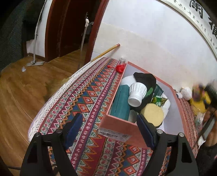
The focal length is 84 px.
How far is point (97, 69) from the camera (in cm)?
47.5
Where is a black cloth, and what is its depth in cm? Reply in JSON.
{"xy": [146, 79], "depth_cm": 28.4}
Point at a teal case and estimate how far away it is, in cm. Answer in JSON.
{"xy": [120, 102], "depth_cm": 23.0}
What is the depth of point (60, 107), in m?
0.252
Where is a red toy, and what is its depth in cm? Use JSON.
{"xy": [119, 67], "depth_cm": 49.7}
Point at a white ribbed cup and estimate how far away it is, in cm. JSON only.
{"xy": [136, 94], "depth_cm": 22.0}
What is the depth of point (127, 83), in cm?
29.2
